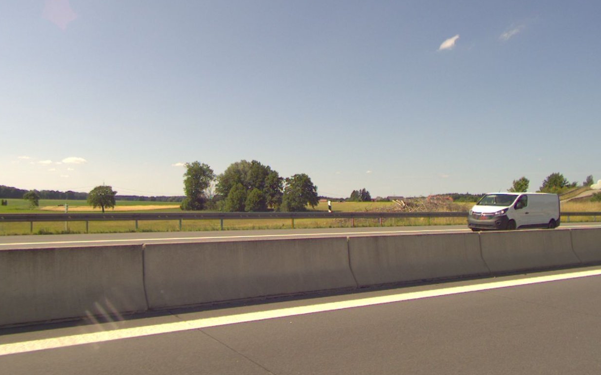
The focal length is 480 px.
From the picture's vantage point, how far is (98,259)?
5572 mm

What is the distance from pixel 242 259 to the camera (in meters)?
6.86

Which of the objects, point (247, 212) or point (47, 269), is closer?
point (47, 269)

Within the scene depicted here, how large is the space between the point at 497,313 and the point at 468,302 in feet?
1.91

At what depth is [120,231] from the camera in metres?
16.8

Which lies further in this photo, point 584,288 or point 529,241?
point 529,241

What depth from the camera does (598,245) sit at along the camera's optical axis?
13.2m

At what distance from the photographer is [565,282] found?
29.0 feet

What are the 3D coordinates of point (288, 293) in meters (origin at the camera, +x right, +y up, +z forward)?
(-0.19, -1.48, 7.04)

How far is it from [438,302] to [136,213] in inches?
593

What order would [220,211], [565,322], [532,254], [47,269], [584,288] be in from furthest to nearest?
[220,211] > [532,254] > [584,288] > [565,322] > [47,269]

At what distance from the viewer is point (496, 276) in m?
9.11

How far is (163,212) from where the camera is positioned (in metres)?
19.9

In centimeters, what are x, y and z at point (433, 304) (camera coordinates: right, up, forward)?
(176, -151, 675)

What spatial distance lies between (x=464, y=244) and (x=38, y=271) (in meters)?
7.84

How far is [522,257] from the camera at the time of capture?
1099 centimetres

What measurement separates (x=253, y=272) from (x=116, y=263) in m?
2.00

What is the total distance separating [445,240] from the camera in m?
9.64

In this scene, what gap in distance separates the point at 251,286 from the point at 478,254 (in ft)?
17.8

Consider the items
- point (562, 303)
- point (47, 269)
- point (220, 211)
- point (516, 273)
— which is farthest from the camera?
point (220, 211)

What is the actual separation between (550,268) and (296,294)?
6225 millimetres

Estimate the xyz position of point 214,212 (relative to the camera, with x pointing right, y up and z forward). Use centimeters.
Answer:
(-393, -110, 2143)

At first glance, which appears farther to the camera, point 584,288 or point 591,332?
point 584,288
